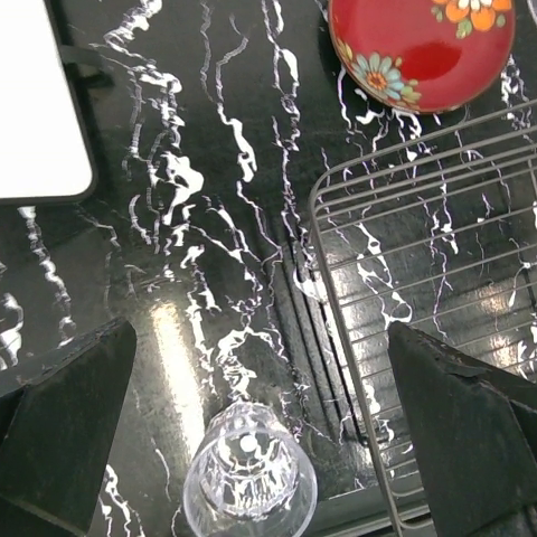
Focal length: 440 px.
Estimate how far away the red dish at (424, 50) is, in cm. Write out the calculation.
Actual size ≈ 14.3 cm
Opposite edges: (339, 56), (508, 56)
Apparent size = 508 - 339 = 169 px
Depth = focal length × actual size / apparent size = 440 × 14.3 / 169 = 37.2 cm
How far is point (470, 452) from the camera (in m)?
0.092
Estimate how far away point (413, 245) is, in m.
0.370
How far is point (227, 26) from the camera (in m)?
0.357
